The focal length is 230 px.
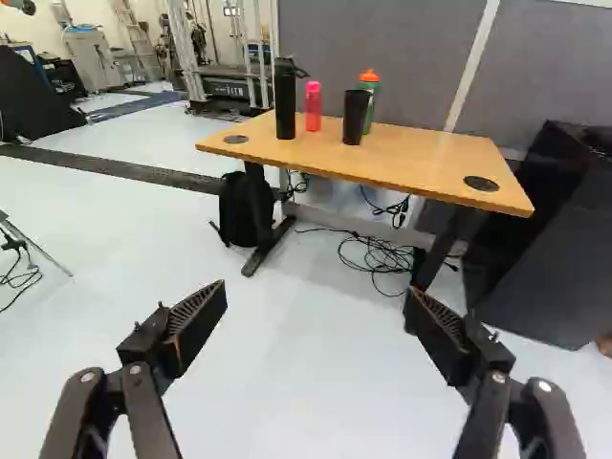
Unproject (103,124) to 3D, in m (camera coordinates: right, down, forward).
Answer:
(-3.095, -1.672, 3.268)

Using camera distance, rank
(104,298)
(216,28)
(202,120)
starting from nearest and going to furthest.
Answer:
(104,298)
(202,120)
(216,28)

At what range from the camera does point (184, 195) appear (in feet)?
6.04

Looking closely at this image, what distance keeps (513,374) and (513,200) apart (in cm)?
71.7

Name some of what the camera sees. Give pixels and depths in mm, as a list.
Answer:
- bench (440, 158): 789 mm
- black fabric backpack (241, 209): 1252 mm
- tall black cylindrical bottle (285, 100): 794 mm
- small bright-pink bottle (313, 107): 906 mm
- orange cap (369, 76): 813 mm

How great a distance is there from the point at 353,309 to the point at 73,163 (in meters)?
3.14

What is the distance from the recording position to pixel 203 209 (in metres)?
1.69

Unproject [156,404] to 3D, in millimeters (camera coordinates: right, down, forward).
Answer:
(-63, 66, 88)

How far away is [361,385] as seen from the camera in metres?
0.85

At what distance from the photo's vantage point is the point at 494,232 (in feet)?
3.38

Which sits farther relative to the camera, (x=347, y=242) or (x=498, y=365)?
(x=347, y=242)

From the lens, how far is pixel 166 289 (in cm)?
116.3

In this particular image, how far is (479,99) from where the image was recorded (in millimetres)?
921

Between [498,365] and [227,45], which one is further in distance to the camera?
[227,45]

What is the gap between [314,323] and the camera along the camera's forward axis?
103.3 cm

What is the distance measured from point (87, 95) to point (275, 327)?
5.95m

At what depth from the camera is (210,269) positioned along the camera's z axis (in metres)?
1.27

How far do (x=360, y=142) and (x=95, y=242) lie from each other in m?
1.69
